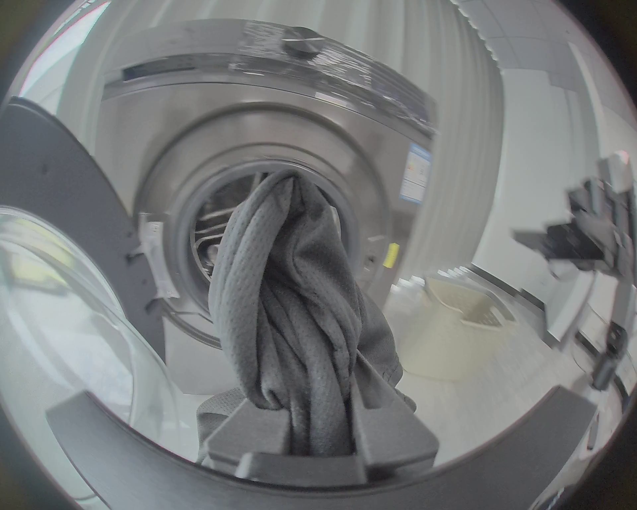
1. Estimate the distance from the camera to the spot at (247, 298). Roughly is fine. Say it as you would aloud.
Fifty-five millimetres.
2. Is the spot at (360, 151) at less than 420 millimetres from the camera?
Yes.
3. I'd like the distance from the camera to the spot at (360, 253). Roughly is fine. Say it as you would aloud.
Three hundred thirty-four millimetres.
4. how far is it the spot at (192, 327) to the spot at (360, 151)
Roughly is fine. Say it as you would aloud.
Four hundred thirty-two millimetres.
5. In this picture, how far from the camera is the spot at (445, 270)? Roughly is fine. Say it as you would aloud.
One thousand four hundred sixty millimetres.
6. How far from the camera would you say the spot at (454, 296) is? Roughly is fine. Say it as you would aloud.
Six hundred twenty-seven millimetres.
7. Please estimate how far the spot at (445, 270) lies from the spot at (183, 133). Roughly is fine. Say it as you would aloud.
One thousand nine hundred fifty-nine millimetres.
